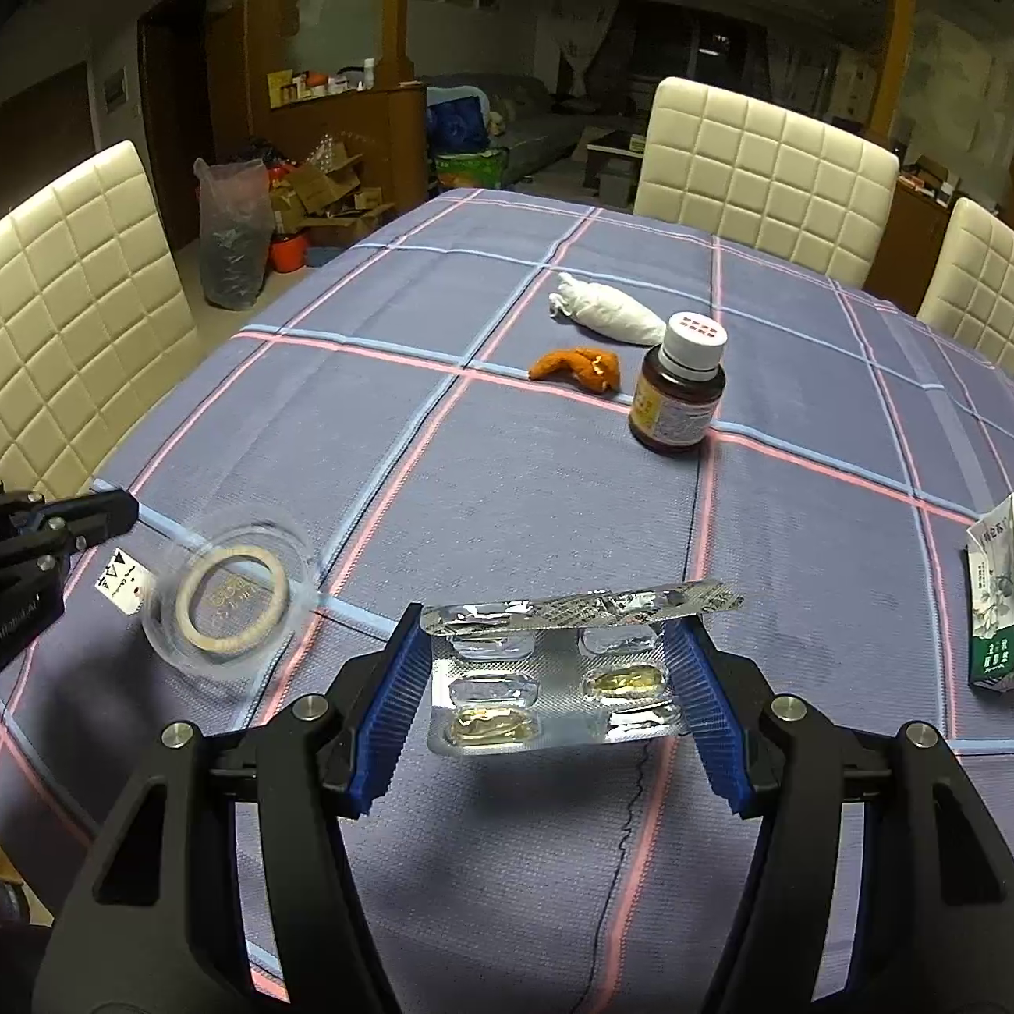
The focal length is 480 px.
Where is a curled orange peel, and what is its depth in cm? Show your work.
Location: (579, 369)
Endpoints: (539, 358), (620, 376)
Size in the image = √((620 − 539)² + (376 − 358)²) = 83 px
Real size ≈ 4.9 cm
Depth = focal length × real size / size in the image = 480 × 4.9 / 83 = 28.3 cm
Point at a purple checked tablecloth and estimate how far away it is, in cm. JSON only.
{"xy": [551, 484], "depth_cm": 23.5}
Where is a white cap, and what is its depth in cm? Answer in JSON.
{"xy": [695, 341], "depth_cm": 20.6}
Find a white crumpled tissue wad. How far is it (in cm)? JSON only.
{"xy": [610, 309], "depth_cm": 30.3}
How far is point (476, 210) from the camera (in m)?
0.482
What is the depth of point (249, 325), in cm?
31.5
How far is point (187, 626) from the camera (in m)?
0.167
